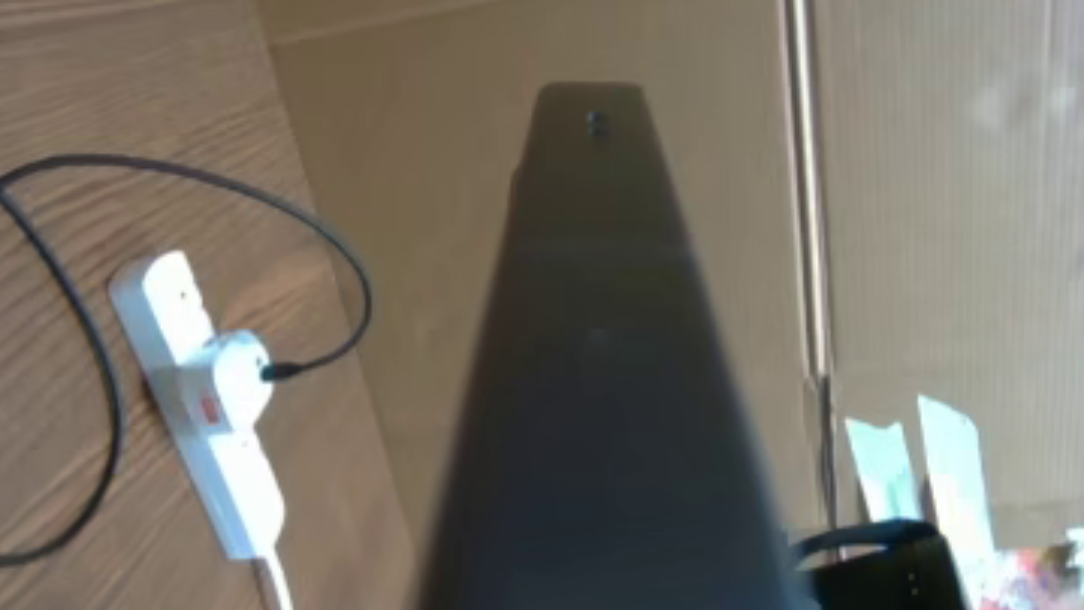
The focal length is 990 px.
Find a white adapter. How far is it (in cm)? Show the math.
Position in the image: (209, 388)
Opposite edges: (169, 424), (266, 380)
Apparent size = √((266 − 169)² + (424 − 380)²) = 107 px
Real size ≈ 6.3 cm
Distance from the camera = focal length × real size / apparent size = 990 × 6.3 / 107 = 58.3 cm
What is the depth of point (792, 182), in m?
0.86
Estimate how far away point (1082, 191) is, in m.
0.84
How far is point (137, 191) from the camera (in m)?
0.60
